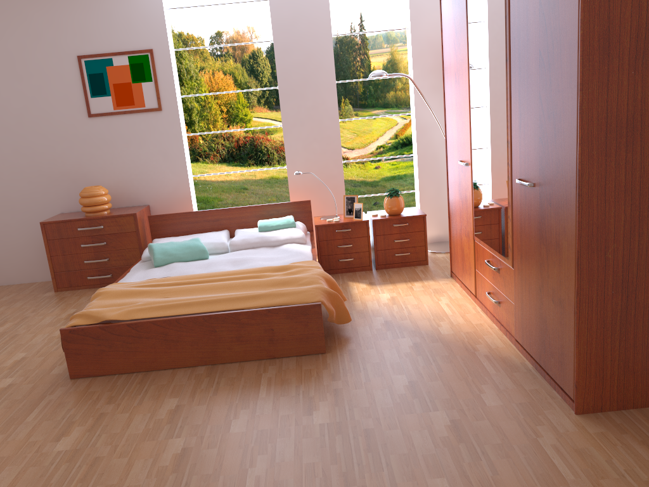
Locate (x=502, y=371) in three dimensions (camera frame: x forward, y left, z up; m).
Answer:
(2.75, -0.87, -0.63)

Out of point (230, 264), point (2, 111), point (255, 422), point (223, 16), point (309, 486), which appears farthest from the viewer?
point (223, 16)

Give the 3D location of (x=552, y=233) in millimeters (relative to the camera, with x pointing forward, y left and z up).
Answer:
(2398, -972, 45)

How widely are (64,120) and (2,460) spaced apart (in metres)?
3.36

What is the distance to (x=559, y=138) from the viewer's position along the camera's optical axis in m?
2.24

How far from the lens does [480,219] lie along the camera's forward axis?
3390 mm

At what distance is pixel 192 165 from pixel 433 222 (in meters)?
3.29

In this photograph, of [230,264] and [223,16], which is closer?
[230,264]

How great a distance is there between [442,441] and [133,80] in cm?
404

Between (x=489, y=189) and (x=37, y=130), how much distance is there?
394 cm

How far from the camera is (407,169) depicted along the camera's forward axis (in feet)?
23.0

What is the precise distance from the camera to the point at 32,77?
484 centimetres

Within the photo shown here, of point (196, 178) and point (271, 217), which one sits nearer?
point (271, 217)

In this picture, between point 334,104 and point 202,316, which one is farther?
point 334,104

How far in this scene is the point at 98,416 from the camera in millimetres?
2686

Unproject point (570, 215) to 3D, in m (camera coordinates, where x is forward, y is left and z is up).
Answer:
(2.21, -0.97, 0.11)

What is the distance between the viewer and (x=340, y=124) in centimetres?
702

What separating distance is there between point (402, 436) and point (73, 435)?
1471 mm

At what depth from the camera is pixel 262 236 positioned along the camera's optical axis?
445cm

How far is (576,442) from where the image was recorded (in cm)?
215

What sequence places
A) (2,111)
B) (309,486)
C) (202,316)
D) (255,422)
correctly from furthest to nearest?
(2,111)
(202,316)
(255,422)
(309,486)

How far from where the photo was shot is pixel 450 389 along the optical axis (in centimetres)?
263

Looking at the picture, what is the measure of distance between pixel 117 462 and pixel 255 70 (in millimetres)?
5501
